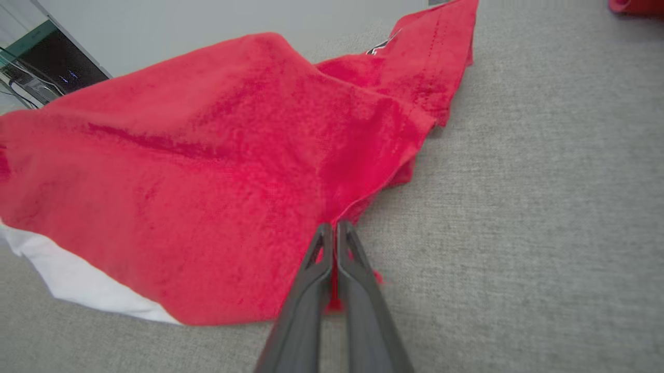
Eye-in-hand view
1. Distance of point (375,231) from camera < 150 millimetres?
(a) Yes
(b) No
a
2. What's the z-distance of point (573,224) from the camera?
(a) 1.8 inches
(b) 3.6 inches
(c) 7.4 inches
b
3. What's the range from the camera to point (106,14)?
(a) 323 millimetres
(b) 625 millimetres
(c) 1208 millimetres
b
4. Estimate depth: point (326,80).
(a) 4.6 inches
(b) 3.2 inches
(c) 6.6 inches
a
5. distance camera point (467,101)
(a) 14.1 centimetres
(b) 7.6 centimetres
a
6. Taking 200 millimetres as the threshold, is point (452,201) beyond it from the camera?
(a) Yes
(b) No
b
